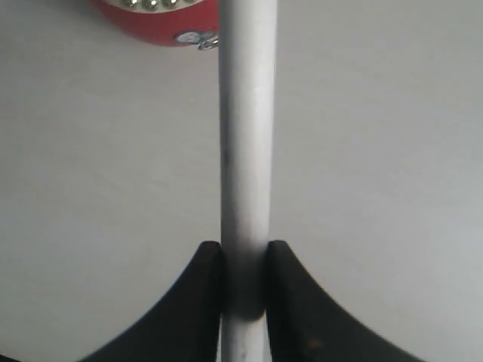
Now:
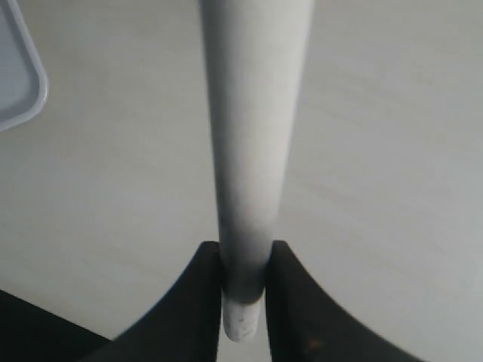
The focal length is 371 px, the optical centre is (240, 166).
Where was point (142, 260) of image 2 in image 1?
[81, 298]
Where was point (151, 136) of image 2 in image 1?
[84, 178]
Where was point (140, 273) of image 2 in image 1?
[80, 311]
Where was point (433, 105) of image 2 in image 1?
[338, 139]
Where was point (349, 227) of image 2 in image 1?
hidden
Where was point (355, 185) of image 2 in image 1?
[277, 213]
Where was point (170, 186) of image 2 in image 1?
[106, 225]
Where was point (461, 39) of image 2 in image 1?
[356, 83]
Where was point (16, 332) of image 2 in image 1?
out of view
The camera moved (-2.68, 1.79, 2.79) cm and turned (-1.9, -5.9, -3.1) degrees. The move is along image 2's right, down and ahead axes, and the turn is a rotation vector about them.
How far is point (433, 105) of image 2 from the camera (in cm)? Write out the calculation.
Same point in image 1: (338, 139)
Lens distortion: small
Corrected for the turn = (338, 139) rotated by (1.9, 5.9, 3.1) degrees = (382, 132)
Shift in x = 382 − 433 = -51 px
Pixels from centre = 382 − 240 = 142 px
Depth = (focal length × move right − pixels from centre × move ahead) / shift = (371 × (-2.68) − 142 × 2.79) / (-51) = (-994.28 − 396.18) / (-51) = -1390.46 / (-51) = 27.3 cm
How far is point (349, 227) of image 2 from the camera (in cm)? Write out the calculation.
Same point in image 1: hidden, so can't triangulate
Depth ≈ 29.8 cm
